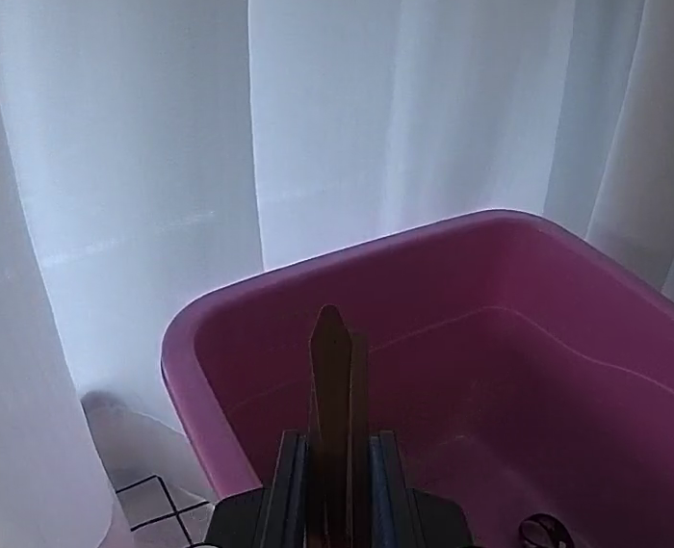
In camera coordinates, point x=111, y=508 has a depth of 12.2 in.
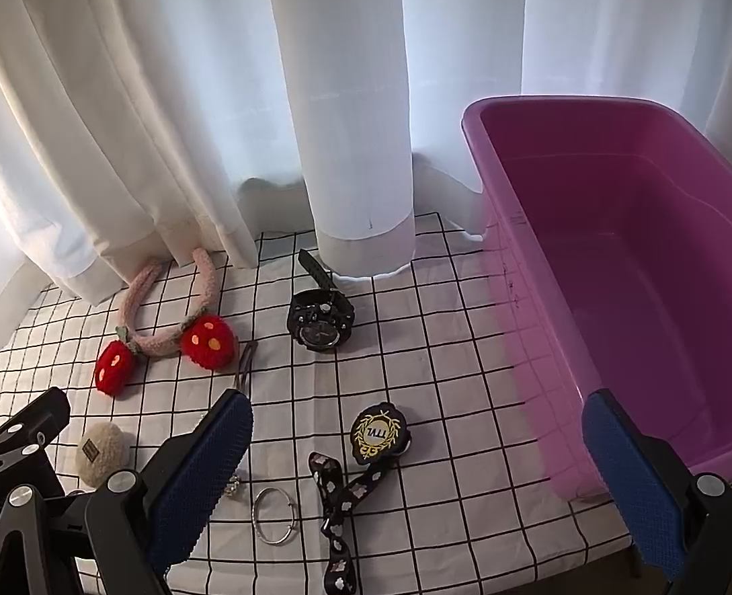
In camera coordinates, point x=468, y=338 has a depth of 16.5 in.
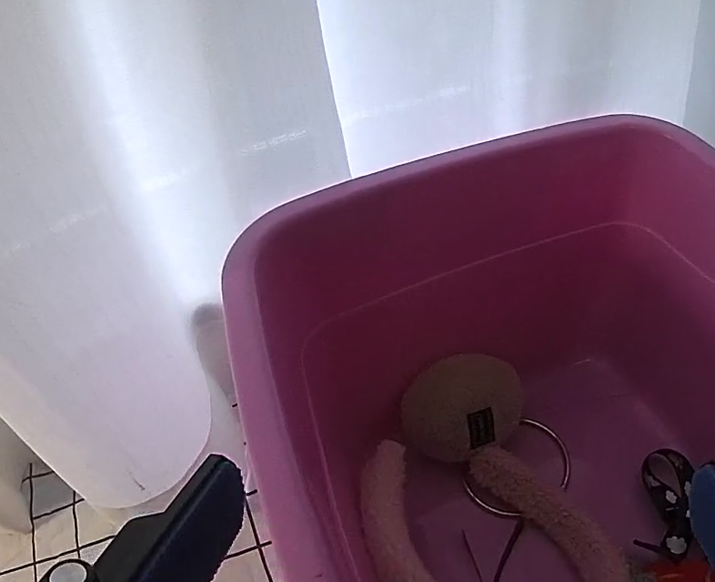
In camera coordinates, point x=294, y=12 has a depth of 8.2 in.
